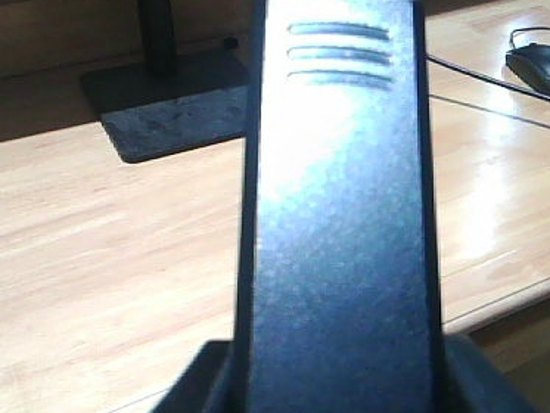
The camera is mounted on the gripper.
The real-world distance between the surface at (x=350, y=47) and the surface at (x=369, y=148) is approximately 2 centimeters.
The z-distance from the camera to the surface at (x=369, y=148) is 12 centimeters.
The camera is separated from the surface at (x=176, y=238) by 58 centimeters.
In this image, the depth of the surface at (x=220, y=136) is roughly 69 centimeters.
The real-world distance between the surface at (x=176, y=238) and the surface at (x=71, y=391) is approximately 15 centimeters.
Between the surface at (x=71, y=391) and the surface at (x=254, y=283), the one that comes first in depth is the surface at (x=254, y=283).
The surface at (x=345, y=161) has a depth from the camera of 12 centimeters.
